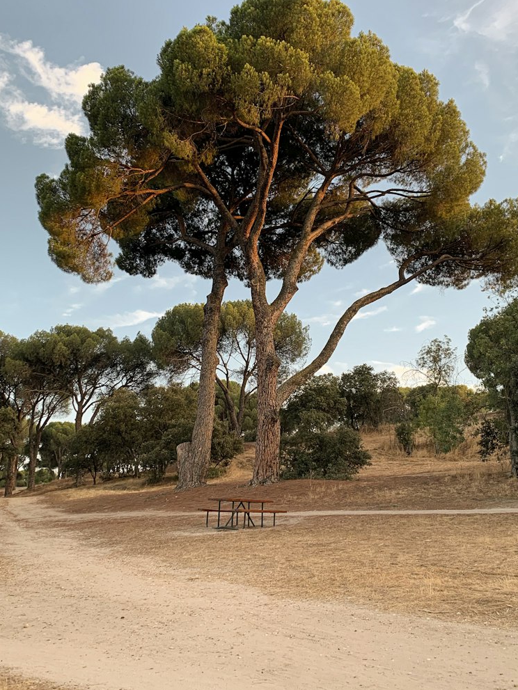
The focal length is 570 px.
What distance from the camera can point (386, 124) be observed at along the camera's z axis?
49.1 ft

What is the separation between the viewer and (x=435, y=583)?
5.30m

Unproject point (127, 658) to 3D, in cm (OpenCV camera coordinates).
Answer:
(-83, 196, 375)

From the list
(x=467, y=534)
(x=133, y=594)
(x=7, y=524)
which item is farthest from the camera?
(x=7, y=524)

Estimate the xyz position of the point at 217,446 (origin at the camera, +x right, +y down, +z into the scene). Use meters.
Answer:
(-1.76, 4.27, 24.63)

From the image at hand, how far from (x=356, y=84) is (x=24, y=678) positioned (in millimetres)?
13961

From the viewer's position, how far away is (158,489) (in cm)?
2155

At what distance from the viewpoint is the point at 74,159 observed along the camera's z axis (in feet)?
51.3

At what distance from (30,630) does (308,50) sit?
564 inches

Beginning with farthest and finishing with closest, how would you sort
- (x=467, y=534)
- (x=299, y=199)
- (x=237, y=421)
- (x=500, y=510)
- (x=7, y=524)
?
(x=237, y=421), (x=299, y=199), (x=7, y=524), (x=500, y=510), (x=467, y=534)

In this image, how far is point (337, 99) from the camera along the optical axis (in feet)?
45.0

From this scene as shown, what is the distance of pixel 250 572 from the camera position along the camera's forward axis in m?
6.41

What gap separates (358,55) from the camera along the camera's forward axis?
14062mm

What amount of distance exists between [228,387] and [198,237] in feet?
56.7

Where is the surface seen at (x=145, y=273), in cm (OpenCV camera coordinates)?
(-416, -265, 2073)

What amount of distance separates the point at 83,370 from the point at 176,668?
3353cm

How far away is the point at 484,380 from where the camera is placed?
56.8ft

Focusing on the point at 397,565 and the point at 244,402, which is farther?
the point at 244,402

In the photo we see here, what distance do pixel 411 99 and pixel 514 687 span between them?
1488 cm

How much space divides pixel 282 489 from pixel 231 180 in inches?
390

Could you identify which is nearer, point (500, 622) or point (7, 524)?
point (500, 622)

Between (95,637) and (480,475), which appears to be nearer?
(95,637)

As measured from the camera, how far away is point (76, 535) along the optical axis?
10834 millimetres
